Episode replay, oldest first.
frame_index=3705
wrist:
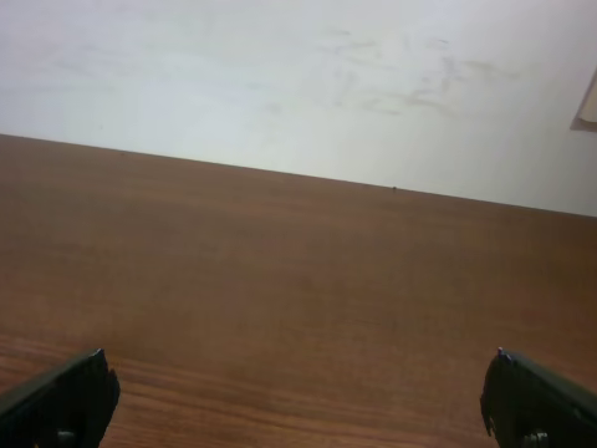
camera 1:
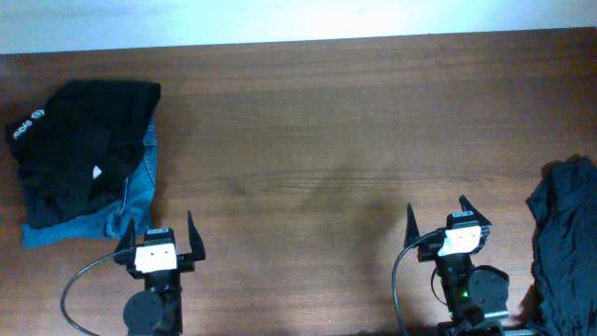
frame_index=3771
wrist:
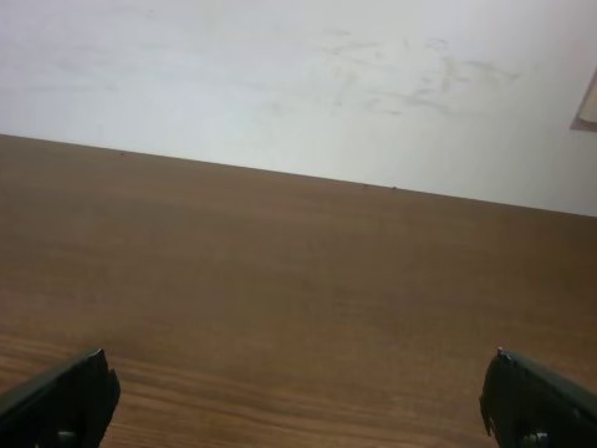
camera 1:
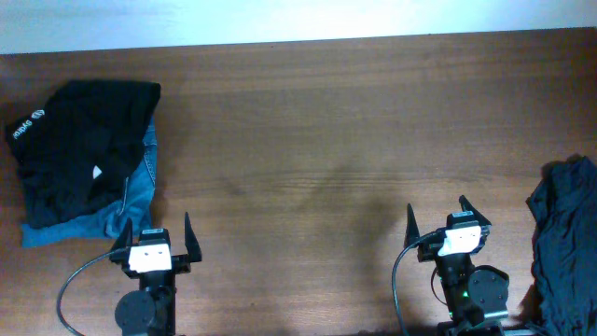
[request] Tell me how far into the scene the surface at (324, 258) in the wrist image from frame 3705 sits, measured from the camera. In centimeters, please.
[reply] 43.9
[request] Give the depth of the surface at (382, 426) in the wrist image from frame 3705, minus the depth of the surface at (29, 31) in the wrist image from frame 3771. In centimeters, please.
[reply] -28.0
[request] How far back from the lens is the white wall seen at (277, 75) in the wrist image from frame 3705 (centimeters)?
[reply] 55.3
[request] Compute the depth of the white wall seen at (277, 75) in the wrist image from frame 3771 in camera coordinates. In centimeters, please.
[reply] 55.3
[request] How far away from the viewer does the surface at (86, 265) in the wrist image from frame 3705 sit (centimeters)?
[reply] 38.4
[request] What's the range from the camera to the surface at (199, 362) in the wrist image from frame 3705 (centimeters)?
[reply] 30.0
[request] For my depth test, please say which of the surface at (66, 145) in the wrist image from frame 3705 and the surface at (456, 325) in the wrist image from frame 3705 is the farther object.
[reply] surface at (66, 145) in the wrist image from frame 3705
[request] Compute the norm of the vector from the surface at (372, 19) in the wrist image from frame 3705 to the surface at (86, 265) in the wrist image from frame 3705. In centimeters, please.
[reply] 43.8
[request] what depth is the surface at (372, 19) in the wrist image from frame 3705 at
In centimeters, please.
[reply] 50.7
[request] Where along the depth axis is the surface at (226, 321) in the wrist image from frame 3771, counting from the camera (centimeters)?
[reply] 34.1
